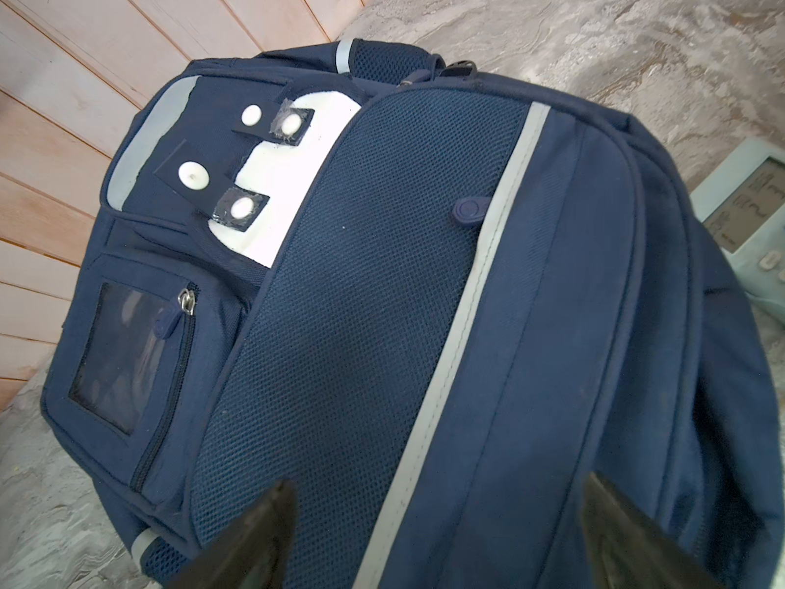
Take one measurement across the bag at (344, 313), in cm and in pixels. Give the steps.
Physical span ≈ 42.5 cm
Edges: (68, 314), (750, 313)
Apparent span = √((750 - 68)² + (314 - 313)²) = 682 px
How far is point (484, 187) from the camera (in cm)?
15.6
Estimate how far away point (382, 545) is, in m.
0.12
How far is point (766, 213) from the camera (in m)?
0.19
